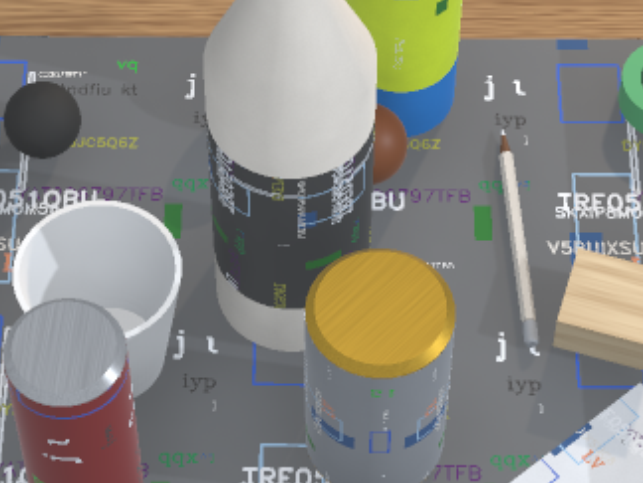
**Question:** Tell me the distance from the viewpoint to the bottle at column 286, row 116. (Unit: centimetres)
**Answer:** 101.3 centimeters.

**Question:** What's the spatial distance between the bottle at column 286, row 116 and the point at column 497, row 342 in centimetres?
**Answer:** 21.8 centimeters.

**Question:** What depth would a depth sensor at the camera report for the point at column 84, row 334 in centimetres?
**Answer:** 102.2 centimeters.

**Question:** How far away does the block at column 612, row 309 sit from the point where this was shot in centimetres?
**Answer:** 115.9 centimeters.

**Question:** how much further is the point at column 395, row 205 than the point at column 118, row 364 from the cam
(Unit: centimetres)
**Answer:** 20.3 centimeters.

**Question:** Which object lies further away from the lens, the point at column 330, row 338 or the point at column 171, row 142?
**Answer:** The point at column 171, row 142.

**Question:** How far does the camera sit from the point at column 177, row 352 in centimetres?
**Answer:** 117.2 centimeters.

